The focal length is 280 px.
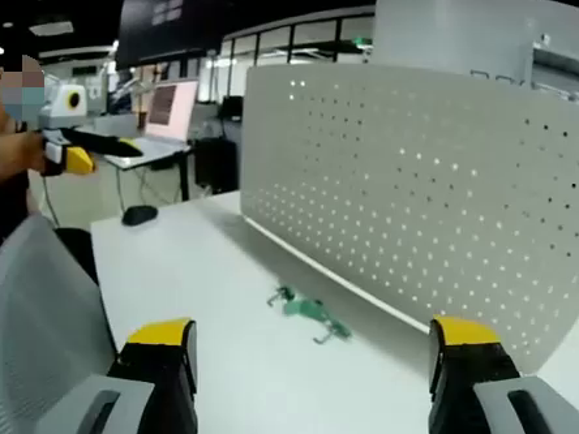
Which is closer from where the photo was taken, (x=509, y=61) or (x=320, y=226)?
(x=320, y=226)

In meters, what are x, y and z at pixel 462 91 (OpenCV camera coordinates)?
(0.204, -0.146, 0.256)

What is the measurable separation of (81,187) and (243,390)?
3493 millimetres

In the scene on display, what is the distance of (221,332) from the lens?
0.360 m

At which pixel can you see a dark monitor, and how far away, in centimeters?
(172, 9), 65.2 centimeters

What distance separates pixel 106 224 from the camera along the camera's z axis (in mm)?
588

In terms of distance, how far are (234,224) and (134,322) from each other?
359 millimetres

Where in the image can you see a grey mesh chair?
[35, 327]

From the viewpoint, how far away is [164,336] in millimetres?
92

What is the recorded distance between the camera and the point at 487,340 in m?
0.071

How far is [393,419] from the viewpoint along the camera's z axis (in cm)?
24.1

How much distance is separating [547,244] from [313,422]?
335mm

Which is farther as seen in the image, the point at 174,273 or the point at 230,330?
the point at 174,273

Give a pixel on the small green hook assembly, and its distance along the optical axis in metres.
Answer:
[311, 310], 0.411 metres

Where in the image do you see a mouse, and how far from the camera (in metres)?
(138, 215), 0.614 metres

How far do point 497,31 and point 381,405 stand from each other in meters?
2.971

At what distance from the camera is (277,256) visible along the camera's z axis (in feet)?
1.822

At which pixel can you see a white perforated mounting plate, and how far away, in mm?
[438, 198], 317 mm

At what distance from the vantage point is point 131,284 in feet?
1.376

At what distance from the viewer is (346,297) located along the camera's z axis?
0.451 metres

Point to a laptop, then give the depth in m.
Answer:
(172,112), 0.896 m

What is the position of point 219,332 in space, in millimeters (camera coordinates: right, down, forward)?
(-100, 166, 360)

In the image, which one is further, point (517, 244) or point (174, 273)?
point (174, 273)
